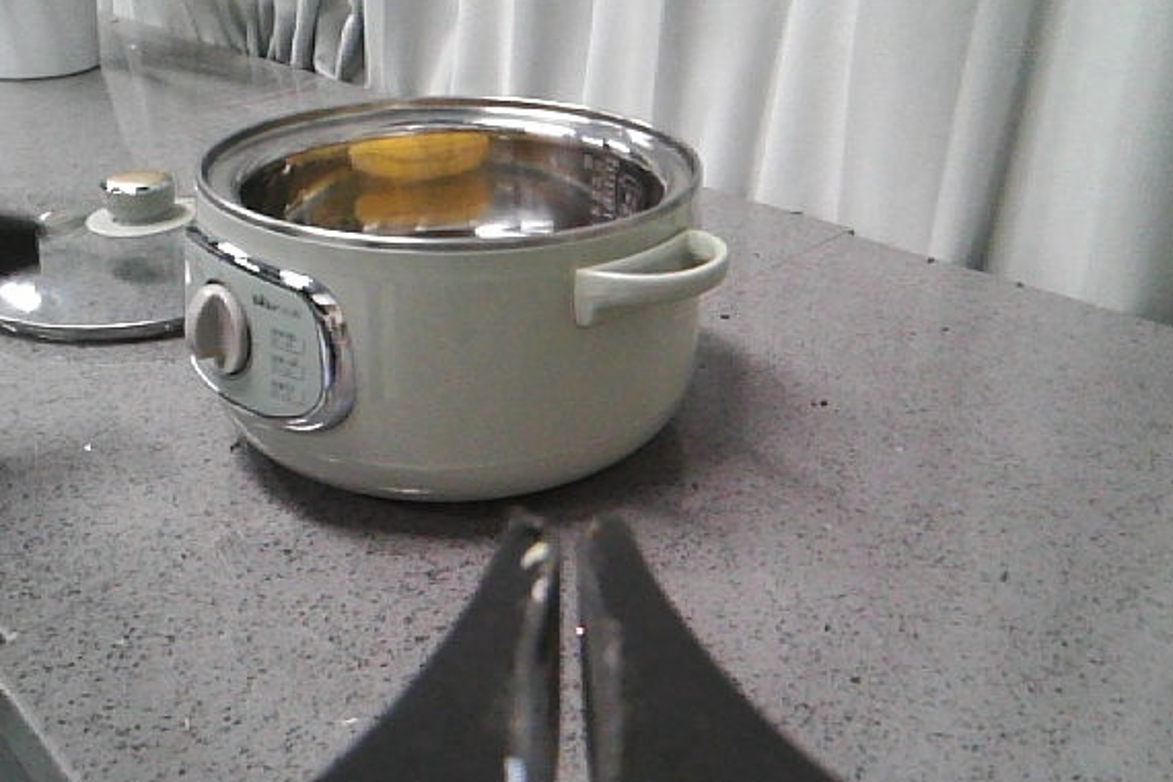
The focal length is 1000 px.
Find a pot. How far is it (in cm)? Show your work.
Location: (443, 293)
Edge pixels: (188, 299), (694, 299)
Size in the image = 694 − 188 = 506 px
True size ≈ 21.5 cm
Depth = focal length × true size ÷ size in the image = 1000 × 21.5 ÷ 506 = 42.5 cm
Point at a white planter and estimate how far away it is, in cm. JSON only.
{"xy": [27, 15], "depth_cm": 113.3}
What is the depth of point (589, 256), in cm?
39.7
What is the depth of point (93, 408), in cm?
52.6
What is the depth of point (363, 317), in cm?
39.4
